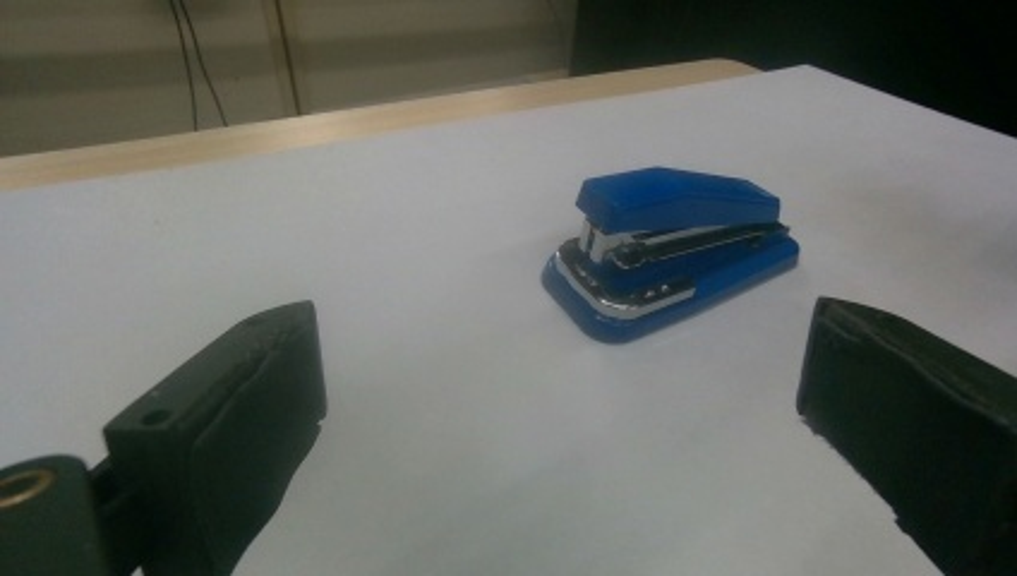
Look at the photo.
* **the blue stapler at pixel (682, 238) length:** 11.4cm
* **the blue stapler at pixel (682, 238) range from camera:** 23.6cm
